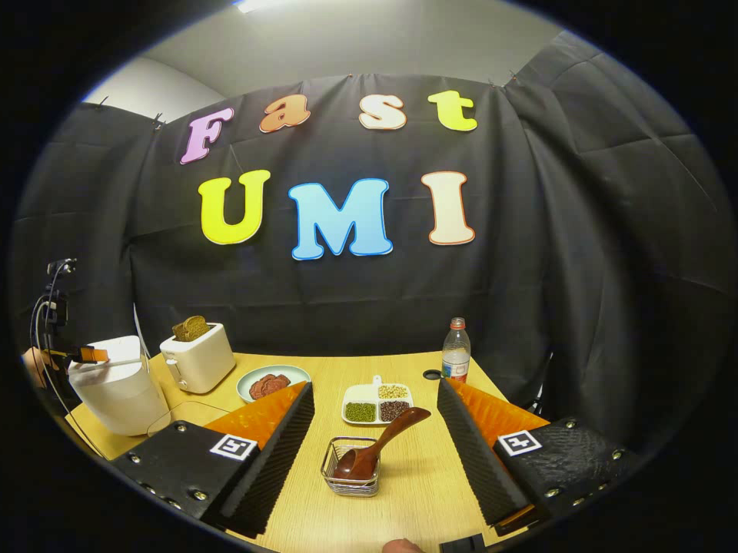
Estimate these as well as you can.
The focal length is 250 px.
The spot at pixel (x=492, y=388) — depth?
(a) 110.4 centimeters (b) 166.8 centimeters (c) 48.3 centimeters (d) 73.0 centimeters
c
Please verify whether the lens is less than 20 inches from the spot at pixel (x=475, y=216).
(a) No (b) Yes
a
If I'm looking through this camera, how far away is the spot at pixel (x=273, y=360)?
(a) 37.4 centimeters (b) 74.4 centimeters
b
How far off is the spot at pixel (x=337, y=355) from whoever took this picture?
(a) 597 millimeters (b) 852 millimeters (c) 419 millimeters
b
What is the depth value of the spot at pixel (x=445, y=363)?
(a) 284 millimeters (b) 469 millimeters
b
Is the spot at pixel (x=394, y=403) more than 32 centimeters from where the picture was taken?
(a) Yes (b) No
a
